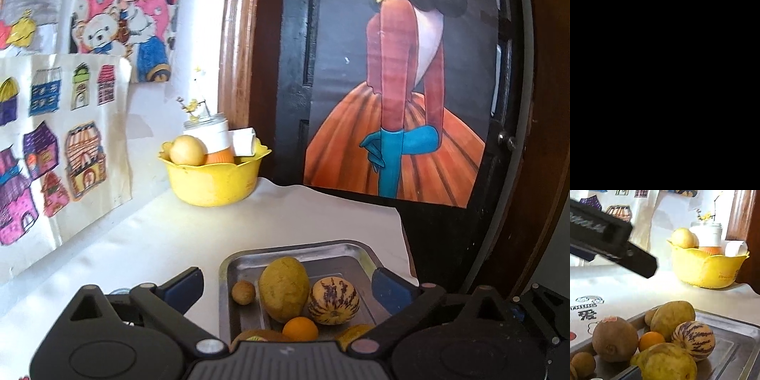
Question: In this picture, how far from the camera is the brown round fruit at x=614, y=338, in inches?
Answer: About 9.3 in

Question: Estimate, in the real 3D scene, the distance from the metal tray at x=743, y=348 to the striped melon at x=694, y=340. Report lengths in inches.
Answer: About 3.9 in

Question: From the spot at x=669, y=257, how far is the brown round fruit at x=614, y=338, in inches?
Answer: About 17.8 in

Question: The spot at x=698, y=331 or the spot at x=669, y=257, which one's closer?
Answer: The spot at x=698, y=331

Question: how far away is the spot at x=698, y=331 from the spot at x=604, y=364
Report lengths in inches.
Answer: About 4.7 in

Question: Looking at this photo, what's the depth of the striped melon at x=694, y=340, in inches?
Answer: About 9.6 in

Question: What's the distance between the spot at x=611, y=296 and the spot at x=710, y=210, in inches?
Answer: About 15.4 in

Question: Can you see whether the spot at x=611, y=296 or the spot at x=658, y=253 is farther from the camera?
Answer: The spot at x=658, y=253

